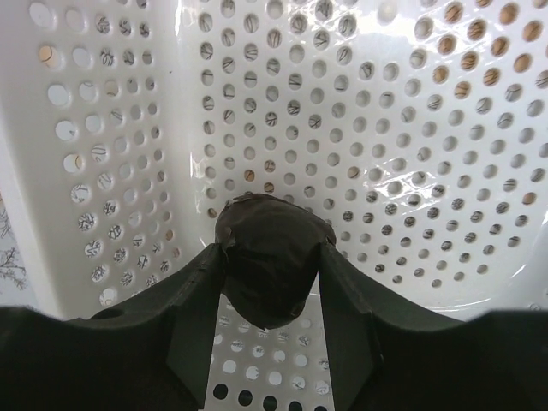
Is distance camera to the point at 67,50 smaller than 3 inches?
Nope
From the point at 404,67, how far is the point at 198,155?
4.2 inches
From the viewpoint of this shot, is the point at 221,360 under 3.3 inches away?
Nope
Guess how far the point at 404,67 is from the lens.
5.8 inches
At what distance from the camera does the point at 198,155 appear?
7.0 inches
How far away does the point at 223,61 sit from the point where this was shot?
6.2 inches
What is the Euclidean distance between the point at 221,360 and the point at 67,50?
5.8 inches
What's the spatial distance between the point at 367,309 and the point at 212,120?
4.9 inches
